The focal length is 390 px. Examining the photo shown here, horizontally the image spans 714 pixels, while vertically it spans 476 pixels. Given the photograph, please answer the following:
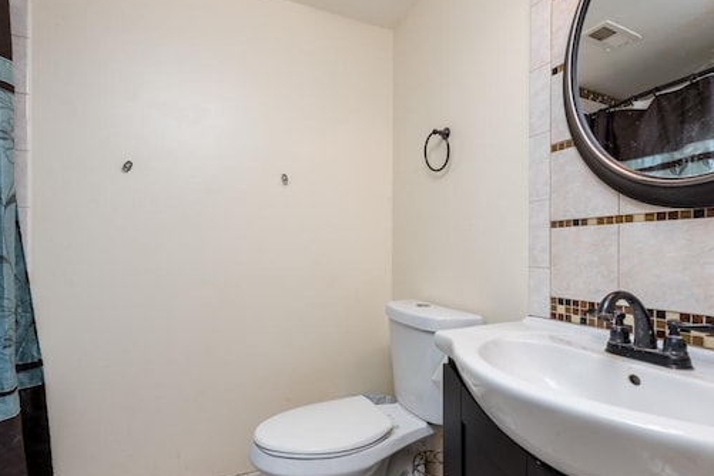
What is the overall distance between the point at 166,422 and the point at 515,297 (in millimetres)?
1369

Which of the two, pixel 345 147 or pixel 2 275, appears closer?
pixel 2 275

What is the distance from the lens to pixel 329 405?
137cm

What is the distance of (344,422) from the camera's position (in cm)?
124

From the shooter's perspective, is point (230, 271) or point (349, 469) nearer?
point (349, 469)

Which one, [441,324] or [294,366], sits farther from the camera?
[294,366]

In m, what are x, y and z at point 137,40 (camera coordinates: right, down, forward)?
(-0.81, -0.73, 1.50)

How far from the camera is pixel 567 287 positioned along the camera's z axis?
992mm

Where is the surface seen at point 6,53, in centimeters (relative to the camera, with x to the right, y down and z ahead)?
(-108, -57, 126)

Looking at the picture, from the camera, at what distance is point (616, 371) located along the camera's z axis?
0.72m

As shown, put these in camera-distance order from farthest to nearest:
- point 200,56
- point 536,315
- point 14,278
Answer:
1. point 200,56
2. point 14,278
3. point 536,315

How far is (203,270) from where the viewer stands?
1.56 m

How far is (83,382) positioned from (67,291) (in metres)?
0.33

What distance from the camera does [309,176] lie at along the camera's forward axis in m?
1.74

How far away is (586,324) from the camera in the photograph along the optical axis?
944 millimetres

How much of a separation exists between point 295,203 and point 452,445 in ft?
3.80

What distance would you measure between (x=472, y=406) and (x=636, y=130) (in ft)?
2.31

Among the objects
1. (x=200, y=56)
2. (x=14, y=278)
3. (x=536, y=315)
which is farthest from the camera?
(x=200, y=56)

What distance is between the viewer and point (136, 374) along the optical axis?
1.45 m

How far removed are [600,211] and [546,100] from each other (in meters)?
0.36

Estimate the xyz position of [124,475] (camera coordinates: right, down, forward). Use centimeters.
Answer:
(-87, 89, 142)

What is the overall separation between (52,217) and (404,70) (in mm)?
1523

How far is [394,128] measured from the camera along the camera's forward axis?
190 centimetres
